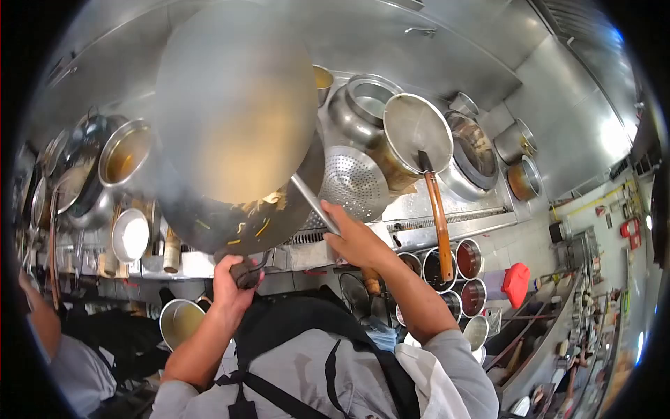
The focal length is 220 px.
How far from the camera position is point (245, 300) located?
358mm

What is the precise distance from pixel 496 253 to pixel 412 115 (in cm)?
201.1

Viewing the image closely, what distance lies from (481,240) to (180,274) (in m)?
2.36

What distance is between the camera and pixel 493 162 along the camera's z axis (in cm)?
99.3

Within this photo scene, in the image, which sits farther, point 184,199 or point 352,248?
point 184,199

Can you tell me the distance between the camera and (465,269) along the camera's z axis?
0.77 meters

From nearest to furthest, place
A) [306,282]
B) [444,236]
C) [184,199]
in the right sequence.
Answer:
[184,199], [444,236], [306,282]

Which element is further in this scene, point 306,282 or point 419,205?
point 306,282

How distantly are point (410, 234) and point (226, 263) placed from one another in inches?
24.18

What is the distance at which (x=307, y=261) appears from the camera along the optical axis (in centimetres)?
62.2

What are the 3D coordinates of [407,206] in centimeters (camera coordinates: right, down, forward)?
(27.1, -3.0, 84.5)

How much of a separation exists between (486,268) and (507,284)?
473 millimetres

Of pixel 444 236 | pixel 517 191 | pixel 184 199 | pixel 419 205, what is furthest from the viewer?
pixel 517 191

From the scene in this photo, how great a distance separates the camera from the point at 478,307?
646mm

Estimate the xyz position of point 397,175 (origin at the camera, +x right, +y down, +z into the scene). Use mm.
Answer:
(198, -134, 718)

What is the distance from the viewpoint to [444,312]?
330mm

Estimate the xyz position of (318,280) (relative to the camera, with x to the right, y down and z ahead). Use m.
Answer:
(-0.149, 0.449, 1.423)

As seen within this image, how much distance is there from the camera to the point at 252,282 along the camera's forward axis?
0.39 metres

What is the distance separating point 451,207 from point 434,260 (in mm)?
362

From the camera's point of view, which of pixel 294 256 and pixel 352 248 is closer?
pixel 352 248

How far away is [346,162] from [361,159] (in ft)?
0.19

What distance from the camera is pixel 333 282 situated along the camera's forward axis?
1436 millimetres

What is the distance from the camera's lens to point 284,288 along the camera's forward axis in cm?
129.3
